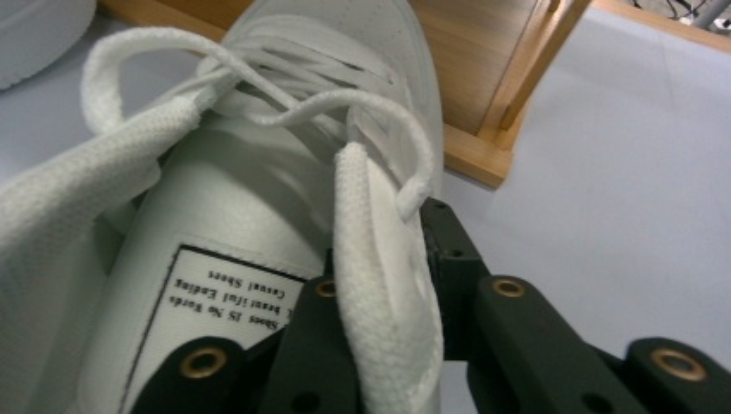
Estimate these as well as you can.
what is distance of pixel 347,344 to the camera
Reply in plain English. Somewhere near 6.1 cm.
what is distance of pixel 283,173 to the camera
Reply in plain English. Somewhere near 10.7 cm.
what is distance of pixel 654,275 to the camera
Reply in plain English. Somewhere near 17.9 cm.
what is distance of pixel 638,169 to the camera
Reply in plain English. Somewhere near 21.2 cm.
